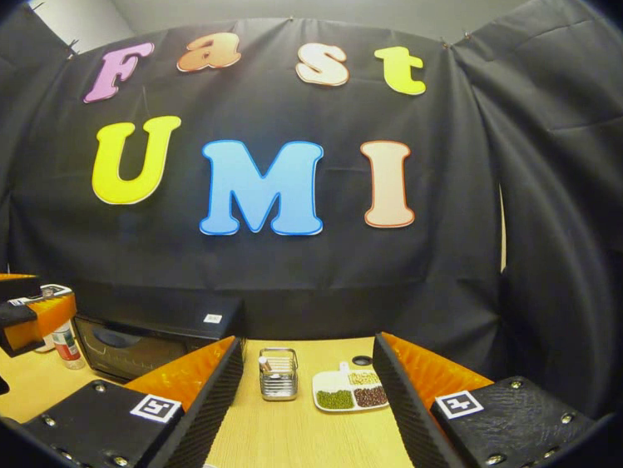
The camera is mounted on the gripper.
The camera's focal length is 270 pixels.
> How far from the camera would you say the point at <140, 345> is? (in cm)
36.7 centimetres.
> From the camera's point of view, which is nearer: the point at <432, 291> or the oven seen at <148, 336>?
The oven seen at <148, 336>.
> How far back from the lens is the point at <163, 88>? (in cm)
66.8 centimetres.
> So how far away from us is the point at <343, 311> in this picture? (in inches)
28.1 inches.
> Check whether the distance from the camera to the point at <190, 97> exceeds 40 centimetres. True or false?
True.
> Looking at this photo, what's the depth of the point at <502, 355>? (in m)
0.614 metres.
